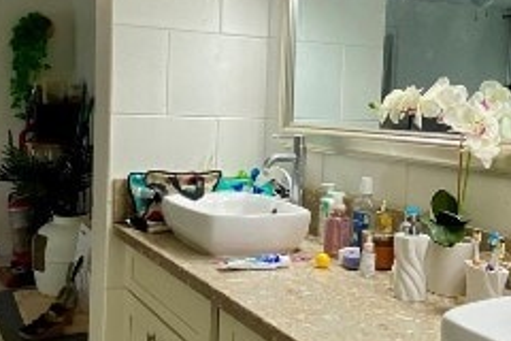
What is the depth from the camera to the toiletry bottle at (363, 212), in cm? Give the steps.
Opposite edges: (364, 176), (361, 246)
Actual size parallel to the image plane ≈ 19.0 cm
Apparent size = √((364 - 361)² + (246 - 176)²) = 70 px
Focal length ≈ 620 px
Depth = focal length × actual size / apparent size = 620 × 19.0 / 70 = 168.3 cm
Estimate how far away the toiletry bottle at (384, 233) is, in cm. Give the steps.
Opposite edges: (385, 203), (382, 272)
Actual size parallel to the image plane ≈ 17.2 cm
Apparent size = √((385 - 382)² + (272 - 203)²) = 69 px
Depth = focal length × actual size / apparent size = 620 × 17.2 / 69 = 154.6 cm
